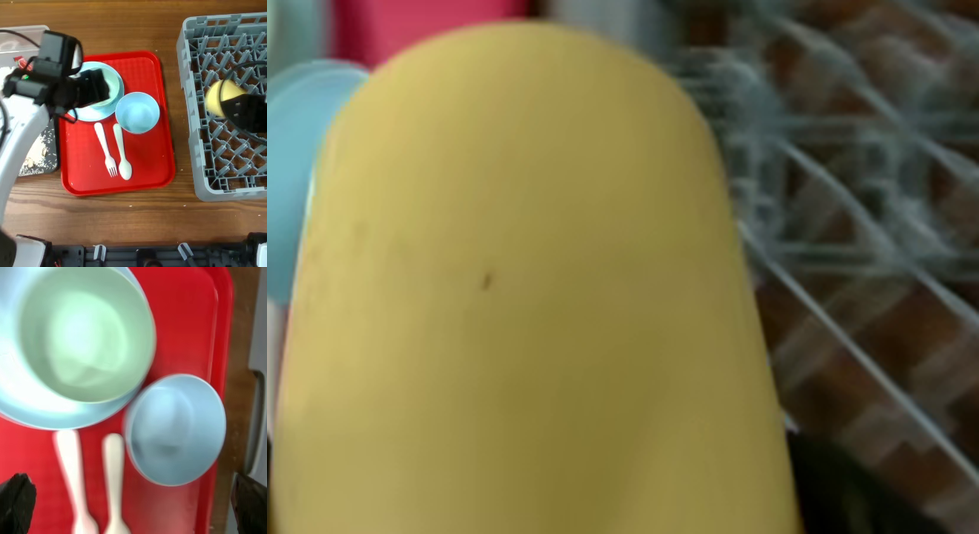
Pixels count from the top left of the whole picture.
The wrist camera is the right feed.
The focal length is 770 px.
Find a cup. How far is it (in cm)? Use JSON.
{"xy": [531, 284], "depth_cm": 7.7}
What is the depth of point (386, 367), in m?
0.076
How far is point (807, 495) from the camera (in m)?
0.084
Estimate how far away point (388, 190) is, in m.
0.086
